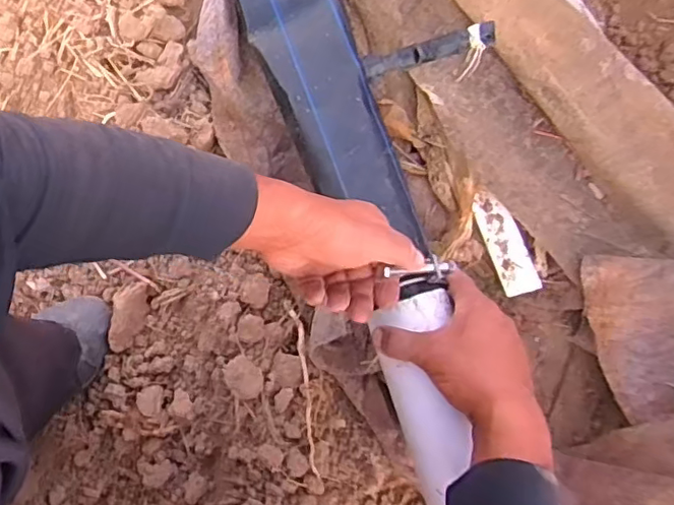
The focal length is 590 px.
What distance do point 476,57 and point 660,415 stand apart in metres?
0.388

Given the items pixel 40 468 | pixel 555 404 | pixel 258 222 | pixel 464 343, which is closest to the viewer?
pixel 258 222

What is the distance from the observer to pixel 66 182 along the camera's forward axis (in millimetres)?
279

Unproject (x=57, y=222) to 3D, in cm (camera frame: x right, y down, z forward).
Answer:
(-14.5, -1.5, 28.5)

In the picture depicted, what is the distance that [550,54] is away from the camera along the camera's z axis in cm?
70.3

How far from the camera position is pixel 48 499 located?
2.076ft

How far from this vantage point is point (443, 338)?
0.494 metres

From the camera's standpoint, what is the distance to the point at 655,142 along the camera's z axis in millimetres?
690

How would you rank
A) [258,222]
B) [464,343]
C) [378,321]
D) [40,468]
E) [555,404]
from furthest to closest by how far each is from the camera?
[555,404] → [40,468] → [378,321] → [464,343] → [258,222]

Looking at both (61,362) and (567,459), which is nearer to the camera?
(61,362)

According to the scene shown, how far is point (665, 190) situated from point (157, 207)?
56.6cm

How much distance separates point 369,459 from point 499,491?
0.786ft

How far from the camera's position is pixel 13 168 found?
0.255 m

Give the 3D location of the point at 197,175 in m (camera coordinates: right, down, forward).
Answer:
(-0.087, -0.048, 0.354)

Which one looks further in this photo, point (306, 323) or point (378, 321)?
point (306, 323)

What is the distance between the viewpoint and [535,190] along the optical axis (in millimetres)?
712

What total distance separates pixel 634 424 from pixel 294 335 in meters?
0.337

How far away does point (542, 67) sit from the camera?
2.335 ft

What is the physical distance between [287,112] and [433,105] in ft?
0.628

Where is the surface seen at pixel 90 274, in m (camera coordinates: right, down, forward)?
(-0.303, 0.028, 0.687)

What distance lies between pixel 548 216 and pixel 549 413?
0.214m

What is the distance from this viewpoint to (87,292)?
0.687 meters

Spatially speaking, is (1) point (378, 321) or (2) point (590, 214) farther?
(2) point (590, 214)
